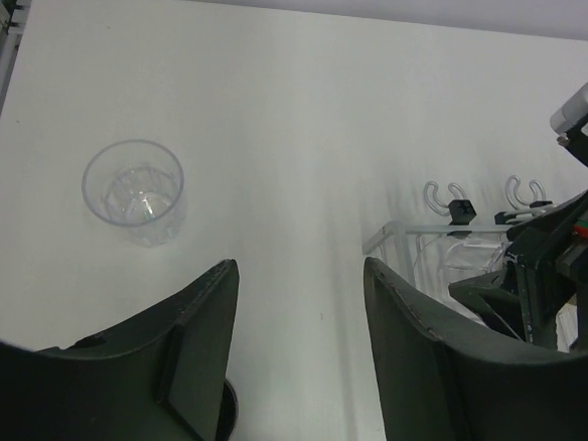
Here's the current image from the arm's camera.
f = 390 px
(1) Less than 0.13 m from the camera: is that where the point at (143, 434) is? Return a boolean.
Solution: True
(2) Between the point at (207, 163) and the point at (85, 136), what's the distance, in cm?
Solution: Approximately 14.1 cm
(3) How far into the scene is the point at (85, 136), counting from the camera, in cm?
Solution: Approximately 44.2 cm
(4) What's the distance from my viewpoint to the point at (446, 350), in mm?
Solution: Approximately 67 mm
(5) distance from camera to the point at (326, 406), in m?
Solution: Approximately 0.375 m
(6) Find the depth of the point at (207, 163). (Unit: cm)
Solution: Approximately 45.2 cm
